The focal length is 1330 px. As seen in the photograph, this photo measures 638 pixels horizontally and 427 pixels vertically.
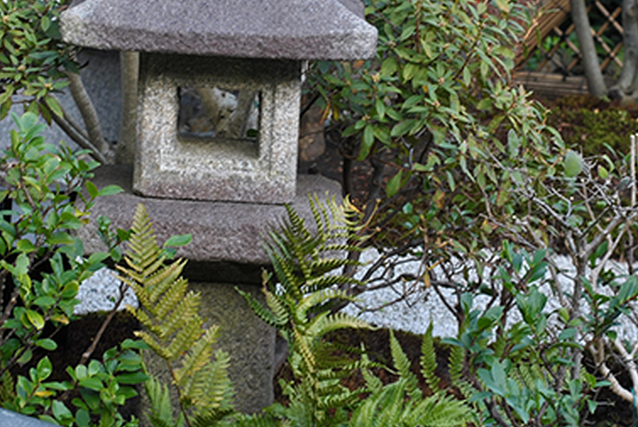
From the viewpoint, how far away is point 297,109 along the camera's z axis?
3.18 meters

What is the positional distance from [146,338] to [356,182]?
3311 millimetres

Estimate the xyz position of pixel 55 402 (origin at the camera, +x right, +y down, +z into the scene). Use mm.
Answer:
(-594, 424, 2969)

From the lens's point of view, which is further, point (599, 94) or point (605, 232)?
point (599, 94)

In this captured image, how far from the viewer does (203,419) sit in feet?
9.55

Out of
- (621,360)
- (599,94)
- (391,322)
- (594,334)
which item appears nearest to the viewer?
(594,334)

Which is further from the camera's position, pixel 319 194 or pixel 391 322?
pixel 391 322

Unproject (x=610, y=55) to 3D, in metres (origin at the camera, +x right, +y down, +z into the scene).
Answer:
(1.72, -0.93, 7.89)

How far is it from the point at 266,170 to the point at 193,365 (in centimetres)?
53

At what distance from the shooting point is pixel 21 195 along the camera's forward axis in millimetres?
3075

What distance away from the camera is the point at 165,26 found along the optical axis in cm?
293

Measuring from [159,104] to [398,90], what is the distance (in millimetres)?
752

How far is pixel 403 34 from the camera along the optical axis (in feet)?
11.8

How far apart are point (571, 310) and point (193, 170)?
0.96 meters

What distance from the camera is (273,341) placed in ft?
11.3

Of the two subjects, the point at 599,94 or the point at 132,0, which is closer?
the point at 132,0

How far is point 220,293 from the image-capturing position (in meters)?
3.37

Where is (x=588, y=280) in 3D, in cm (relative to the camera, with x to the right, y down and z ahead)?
(60, 15, 295)

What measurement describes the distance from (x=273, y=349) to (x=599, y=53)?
545 cm

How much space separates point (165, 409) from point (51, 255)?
0.46m

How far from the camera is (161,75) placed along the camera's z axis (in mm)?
3147

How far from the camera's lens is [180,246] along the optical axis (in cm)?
304

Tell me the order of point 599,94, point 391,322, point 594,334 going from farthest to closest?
1. point 599,94
2. point 391,322
3. point 594,334
